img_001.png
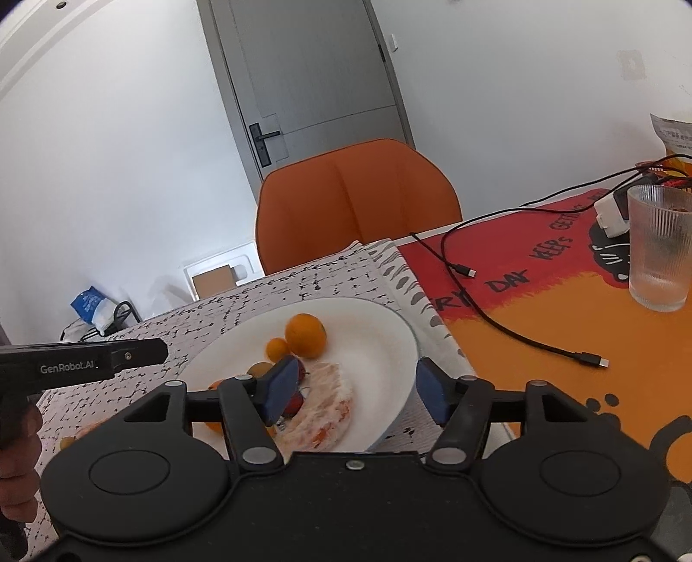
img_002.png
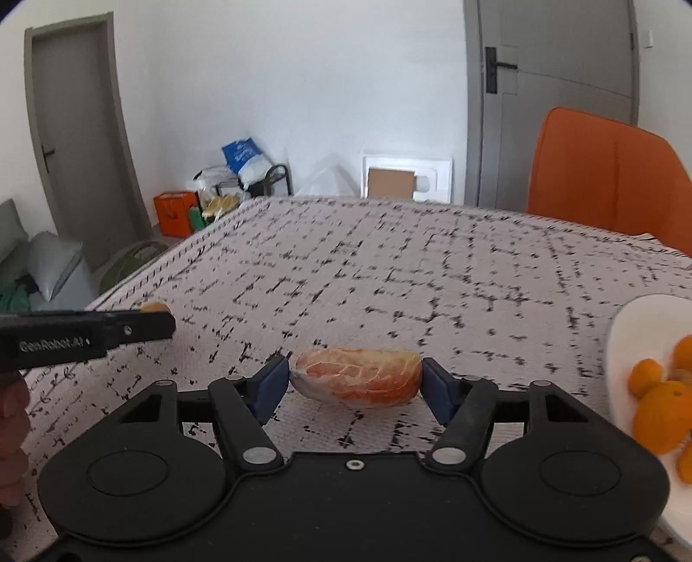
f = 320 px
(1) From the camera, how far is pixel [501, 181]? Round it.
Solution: I'd estimate 140 cm.
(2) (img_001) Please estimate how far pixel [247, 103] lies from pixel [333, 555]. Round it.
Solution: Roughly 174 cm.
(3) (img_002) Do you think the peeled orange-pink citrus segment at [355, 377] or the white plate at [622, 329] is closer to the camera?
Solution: The peeled orange-pink citrus segment is in front.
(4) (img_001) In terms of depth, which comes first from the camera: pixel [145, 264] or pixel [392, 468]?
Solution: Pixel [392, 468] is nearer the lens.
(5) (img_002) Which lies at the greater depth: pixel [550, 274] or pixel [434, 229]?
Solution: It would be pixel [434, 229].
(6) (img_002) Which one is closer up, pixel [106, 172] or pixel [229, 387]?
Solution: Pixel [229, 387] is the nearer one.
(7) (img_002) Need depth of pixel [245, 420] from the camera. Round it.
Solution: Looks like 7 cm.
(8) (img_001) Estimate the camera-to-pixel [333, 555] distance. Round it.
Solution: Looks like 3 cm.
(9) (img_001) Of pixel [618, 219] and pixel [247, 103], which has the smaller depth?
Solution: Pixel [618, 219] is the nearer one.
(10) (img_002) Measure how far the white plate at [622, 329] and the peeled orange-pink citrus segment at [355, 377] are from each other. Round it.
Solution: My estimate is 17 cm.
